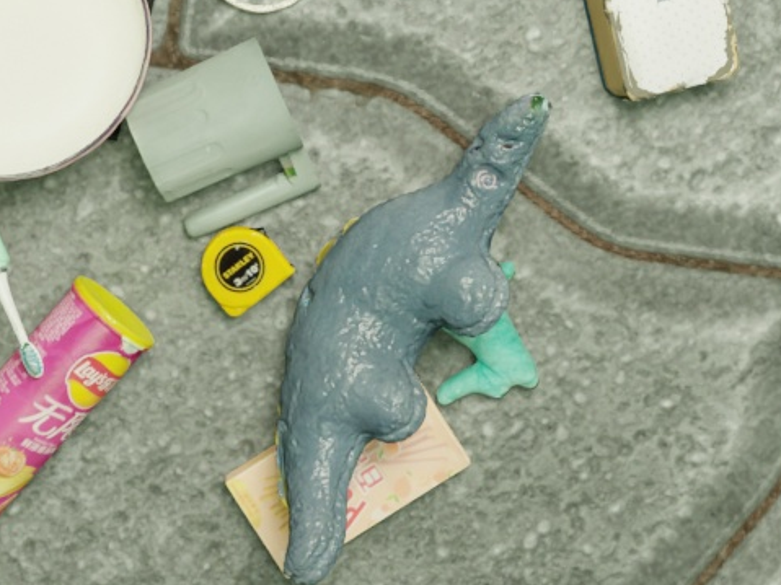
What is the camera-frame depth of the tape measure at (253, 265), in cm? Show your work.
Edge pixels: (209, 294), (275, 243)
Physical span across the view ≈ 5.9 cm
Apparent span = √((275 − 209)² + (294 − 243)²) = 83 px
Focal length ≈ 1500 px
Depth = focal length × physical span / apparent span = 1500 × 5.9 / 83 = 106.6 cm
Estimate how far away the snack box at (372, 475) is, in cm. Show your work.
Edge pixels: (252, 528), (441, 411)
Physical span across the view ≈ 15.9 cm
Apparent span = √((441 − 252)² + (528 − 411)²) = 222 px
Depth = focal length × physical span / apparent span = 1500 × 15.9 / 222 = 107.4 cm
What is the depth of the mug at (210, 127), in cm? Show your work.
Edge pixels: (185, 69), (252, 216)
Physical span across the view ≈ 11.2 cm
Apparent span = √((252 − 185)² + (216 − 69)²) = 162 px
Depth = focal length × physical span / apparent span = 1500 × 11.2 / 162 = 103.7 cm
